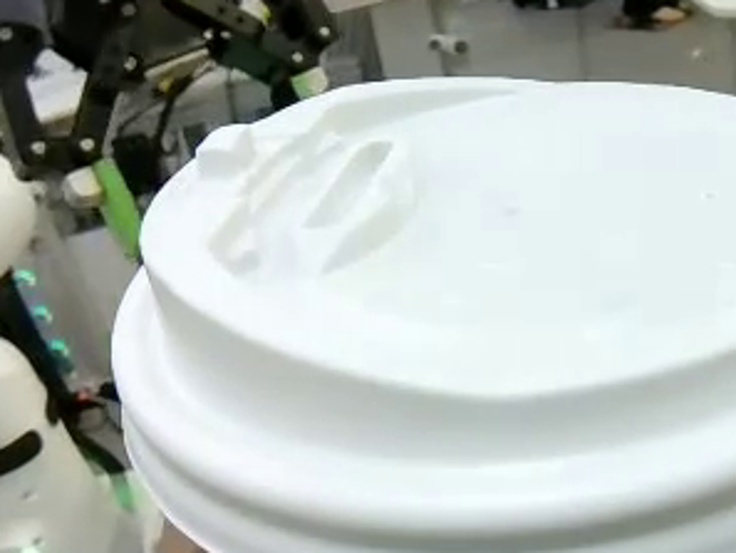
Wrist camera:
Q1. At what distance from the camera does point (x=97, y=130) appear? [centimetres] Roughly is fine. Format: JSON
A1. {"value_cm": 34}

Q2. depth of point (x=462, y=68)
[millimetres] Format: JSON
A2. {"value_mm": 2038}

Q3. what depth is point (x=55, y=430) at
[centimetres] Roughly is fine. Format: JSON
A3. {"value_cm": 76}

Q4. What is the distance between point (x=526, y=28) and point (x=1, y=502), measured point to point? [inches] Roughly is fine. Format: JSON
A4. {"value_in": 157}

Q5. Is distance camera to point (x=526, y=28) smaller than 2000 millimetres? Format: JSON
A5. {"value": false}

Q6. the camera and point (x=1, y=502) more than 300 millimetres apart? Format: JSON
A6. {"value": true}

